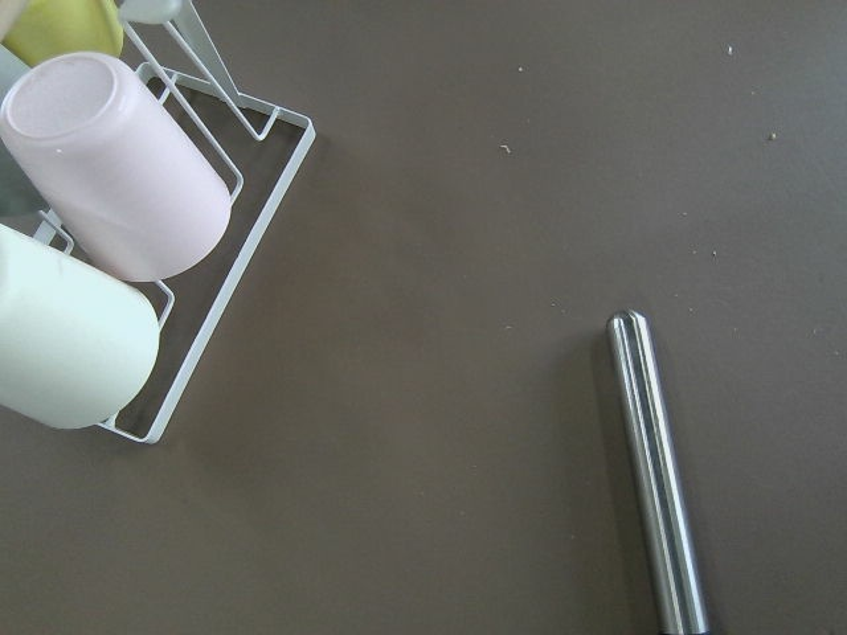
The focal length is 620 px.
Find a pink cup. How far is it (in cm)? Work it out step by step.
Location: (101, 148)
Endpoints: (57, 210), (173, 120)
Apparent size = √((173 − 57)² + (210 − 120)²) = 147 px
Actual size ≈ 6.2 cm
Distance from the camera = focal length × actual size / apparent size = 620 × 6.2 / 147 = 26.1 cm
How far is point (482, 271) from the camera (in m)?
0.39
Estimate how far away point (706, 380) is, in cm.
36.4
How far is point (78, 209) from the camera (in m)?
0.26
